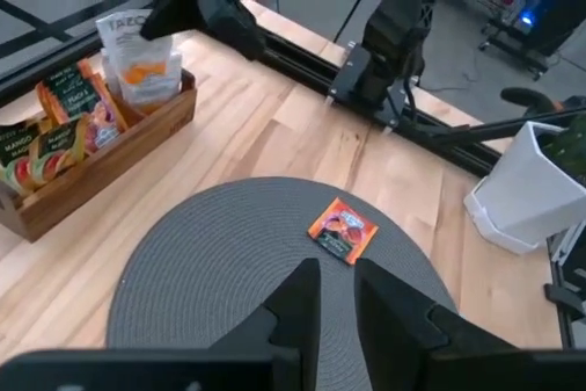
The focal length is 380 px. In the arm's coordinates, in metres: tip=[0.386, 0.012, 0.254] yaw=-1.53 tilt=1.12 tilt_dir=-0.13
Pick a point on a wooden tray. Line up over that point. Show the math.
Wooden tray: at (29, 214)
Spot straight below the gripper: below the image
Gap right in the image ≈ -0.183 m
Gap up in the image ≈ 0.151 m
Image right, in the arm's axes = (cos(yaw), sin(yaw)) = (cos(-1.53), sin(-1.53)) = (0.041, -0.999)
Image up, in the arm's axes = (-sin(yaw), cos(yaw)) = (0.999, 0.041)
Move = gap right × image right + gap up × image up = -0.183 × (0.041, -0.999) + 0.151 × (0.999, 0.041) = (0.143, 0.189) m
Target = tip + move = (0.386, 0.012) + (0.143, 0.189) = (0.529, 0.201) m
Distance to move = √(0.143² + 0.189²) = 0.237 m
Lined up to begin with (within 0.02 m)? 0.237 ≥ 0.02, so no
